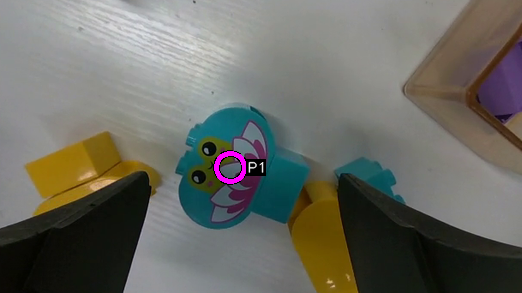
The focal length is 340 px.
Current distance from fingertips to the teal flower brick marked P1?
roughly 17 mm
